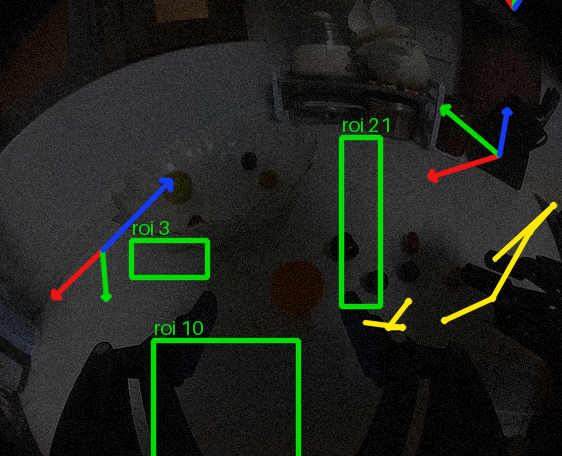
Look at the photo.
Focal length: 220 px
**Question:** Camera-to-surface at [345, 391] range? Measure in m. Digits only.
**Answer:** 0.129

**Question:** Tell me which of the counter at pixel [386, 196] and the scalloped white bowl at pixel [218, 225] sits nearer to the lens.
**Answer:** scalloped white bowl

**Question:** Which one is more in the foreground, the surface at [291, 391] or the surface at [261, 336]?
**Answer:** surface at [291, 391]

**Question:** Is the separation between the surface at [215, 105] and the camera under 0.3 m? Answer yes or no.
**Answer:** no

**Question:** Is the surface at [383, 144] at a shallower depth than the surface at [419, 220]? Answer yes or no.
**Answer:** no

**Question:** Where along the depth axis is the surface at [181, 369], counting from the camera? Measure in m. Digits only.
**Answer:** 0.061

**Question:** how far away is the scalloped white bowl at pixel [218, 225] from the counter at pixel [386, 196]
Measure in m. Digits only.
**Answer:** 0.234

